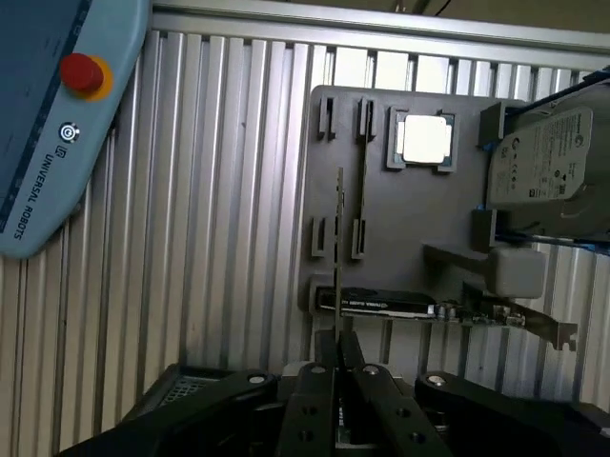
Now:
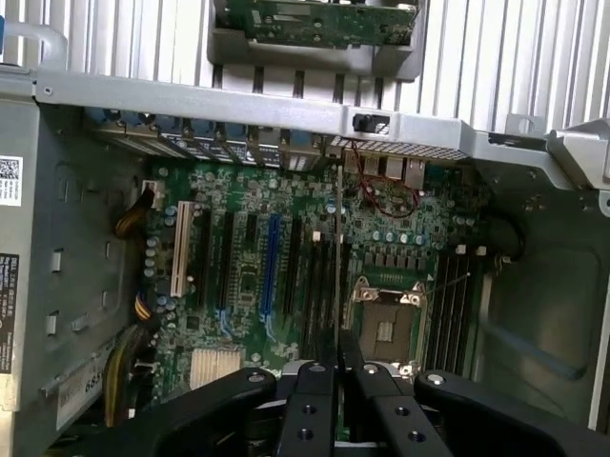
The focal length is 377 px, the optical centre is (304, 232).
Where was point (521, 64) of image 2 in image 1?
out of view
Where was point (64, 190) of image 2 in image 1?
out of view
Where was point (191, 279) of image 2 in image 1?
out of view
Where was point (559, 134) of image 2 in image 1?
out of view
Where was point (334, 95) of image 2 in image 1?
[421, 340]
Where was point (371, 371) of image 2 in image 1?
on the gripper
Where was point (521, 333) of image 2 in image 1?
out of view
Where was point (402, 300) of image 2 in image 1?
out of view
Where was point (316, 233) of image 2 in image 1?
out of view
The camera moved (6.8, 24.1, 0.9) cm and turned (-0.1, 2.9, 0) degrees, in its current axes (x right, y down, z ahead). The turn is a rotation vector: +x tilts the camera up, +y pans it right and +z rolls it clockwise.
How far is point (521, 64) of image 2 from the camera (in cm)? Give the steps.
Match in image 1: out of view, so can't triangulate
Depth ≈ 37.9 cm
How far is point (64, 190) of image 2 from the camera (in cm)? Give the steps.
Match in image 1: out of view, so can't triangulate
Depth ≈ 22.3 cm
